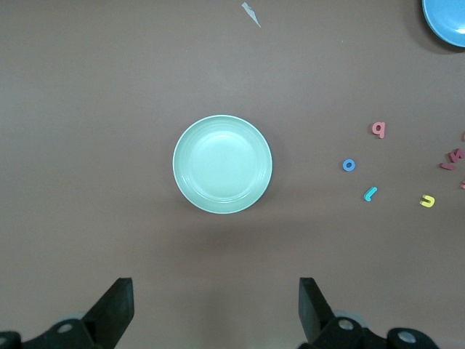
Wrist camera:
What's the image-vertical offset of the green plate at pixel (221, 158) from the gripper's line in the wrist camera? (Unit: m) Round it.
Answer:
Up by 0.07 metres.
